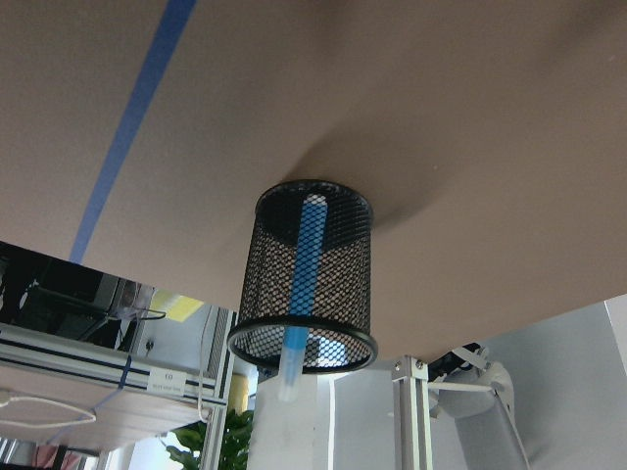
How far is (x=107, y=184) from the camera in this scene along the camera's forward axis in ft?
1.015

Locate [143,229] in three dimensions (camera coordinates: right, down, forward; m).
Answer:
(-0.134, -0.003, 0.355)

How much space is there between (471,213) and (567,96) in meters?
0.104

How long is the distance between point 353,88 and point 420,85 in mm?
33

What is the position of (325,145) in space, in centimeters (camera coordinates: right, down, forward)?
(0.7, -5.1, 26.3)

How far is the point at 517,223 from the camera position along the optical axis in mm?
315

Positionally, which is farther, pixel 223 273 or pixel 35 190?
pixel 223 273

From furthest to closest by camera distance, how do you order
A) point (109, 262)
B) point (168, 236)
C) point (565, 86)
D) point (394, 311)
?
point (394, 311), point (109, 262), point (168, 236), point (565, 86)

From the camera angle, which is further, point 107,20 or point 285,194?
point 285,194

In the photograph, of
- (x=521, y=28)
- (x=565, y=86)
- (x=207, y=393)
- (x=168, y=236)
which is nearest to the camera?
(x=521, y=28)

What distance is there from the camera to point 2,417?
4.347 ft

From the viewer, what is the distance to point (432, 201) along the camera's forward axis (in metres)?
0.301

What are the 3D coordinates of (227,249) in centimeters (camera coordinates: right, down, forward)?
(-7.1, 1.3, 37.4)

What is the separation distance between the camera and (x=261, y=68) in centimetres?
22.1

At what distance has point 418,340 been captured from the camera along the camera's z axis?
0.519m

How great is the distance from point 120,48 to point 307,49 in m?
0.090

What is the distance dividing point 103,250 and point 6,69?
0.607 ft

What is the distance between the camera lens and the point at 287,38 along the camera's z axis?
20.7 cm

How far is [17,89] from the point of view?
0.799 ft

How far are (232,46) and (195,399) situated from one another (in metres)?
0.962

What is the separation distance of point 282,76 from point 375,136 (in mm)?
63

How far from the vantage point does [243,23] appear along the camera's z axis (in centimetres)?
20.2

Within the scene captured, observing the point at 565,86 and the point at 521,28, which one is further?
the point at 565,86
